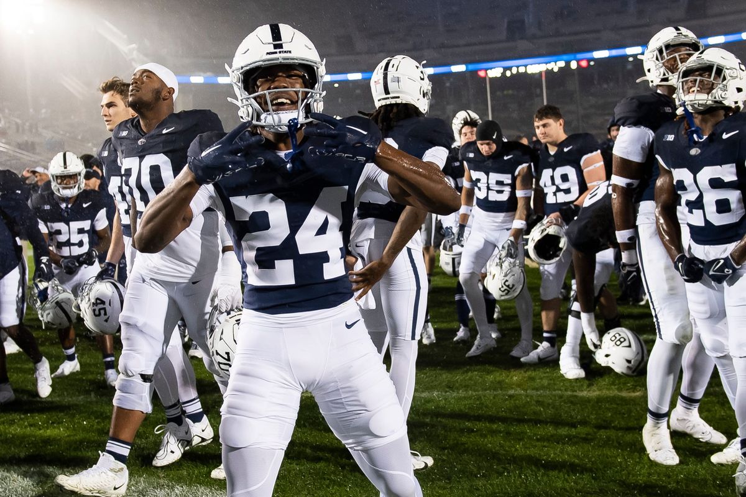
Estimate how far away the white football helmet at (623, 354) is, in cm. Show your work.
Edge pixels: (601, 341), (645, 362)
Actual size ~ 25.5 cm
Size in pixels = sqrt((645 - 601)**2 + (362 - 341)**2) = 49 px
Focal length ~ 730 px
Distance from the camera = focal length * actual size / size in pixels = 730 * 25.5 / 49 = 379.9 cm
